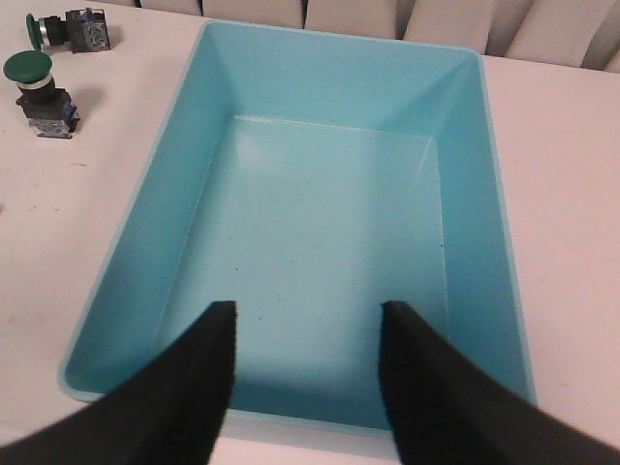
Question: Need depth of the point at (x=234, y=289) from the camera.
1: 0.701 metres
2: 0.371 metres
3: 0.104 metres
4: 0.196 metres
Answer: 2

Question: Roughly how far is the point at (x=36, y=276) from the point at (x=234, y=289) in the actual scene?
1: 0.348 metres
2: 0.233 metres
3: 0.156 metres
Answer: 3

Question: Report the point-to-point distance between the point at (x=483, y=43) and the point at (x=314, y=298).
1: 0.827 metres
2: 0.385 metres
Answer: 2

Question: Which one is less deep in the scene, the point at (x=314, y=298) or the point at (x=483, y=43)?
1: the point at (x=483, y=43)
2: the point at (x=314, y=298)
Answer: 2

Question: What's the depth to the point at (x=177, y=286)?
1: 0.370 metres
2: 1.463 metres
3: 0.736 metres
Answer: 1

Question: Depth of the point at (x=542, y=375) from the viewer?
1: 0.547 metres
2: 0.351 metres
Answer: 2

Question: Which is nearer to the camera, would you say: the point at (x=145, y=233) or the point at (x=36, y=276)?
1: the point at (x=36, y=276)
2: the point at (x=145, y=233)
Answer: 2

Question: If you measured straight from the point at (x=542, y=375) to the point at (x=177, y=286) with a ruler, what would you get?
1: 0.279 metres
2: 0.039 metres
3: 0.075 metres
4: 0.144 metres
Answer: 1

